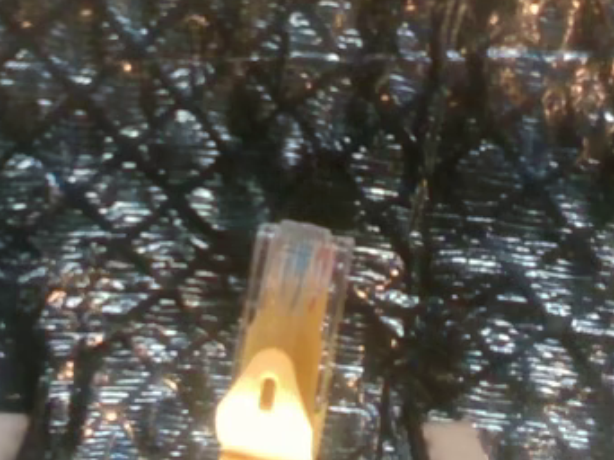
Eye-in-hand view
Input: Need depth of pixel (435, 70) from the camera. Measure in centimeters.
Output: about 12.9cm
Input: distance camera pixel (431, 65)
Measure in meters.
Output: about 0.128m
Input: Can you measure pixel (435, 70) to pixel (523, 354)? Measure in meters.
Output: about 0.040m
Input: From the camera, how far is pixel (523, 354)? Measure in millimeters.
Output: about 144mm
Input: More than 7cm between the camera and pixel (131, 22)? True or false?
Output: true
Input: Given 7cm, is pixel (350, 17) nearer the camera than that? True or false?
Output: false
